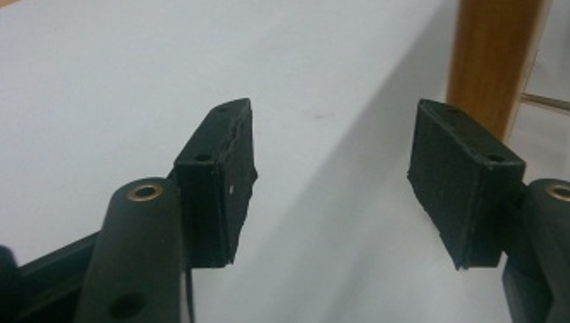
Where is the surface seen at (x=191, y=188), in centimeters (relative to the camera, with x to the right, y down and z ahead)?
(-2.0, 0.6, 8.2)

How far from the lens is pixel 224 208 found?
0.275 feet

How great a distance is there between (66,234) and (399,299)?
0.147 m

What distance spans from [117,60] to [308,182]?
17.8 centimetres

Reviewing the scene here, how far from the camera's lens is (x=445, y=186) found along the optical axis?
0.089 metres

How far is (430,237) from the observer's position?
0.531 ft

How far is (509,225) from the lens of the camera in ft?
0.252

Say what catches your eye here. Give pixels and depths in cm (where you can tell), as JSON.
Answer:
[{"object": "block", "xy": [505, 26]}, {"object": "thin brass-coloured pin", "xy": [567, 107], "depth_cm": 21.3}]

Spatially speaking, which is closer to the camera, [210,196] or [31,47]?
[210,196]

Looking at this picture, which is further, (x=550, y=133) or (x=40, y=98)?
(x=40, y=98)

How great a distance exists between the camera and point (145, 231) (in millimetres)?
68

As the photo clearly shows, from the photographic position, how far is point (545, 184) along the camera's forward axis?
0.073 metres

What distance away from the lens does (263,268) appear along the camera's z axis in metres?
0.157

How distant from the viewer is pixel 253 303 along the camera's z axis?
14.7cm

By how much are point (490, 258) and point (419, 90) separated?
173 mm

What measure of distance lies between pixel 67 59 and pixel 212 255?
0.257m

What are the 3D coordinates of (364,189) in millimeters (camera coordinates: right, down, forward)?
(40, 14, 182)

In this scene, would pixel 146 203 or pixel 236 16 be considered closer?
pixel 146 203
